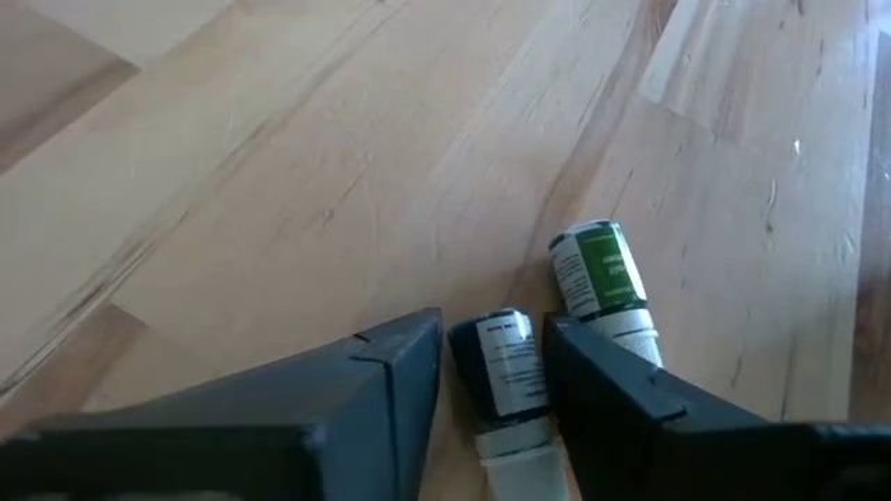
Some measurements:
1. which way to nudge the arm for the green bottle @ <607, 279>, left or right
right
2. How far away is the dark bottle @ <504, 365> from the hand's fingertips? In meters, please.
approximately 0.018 m
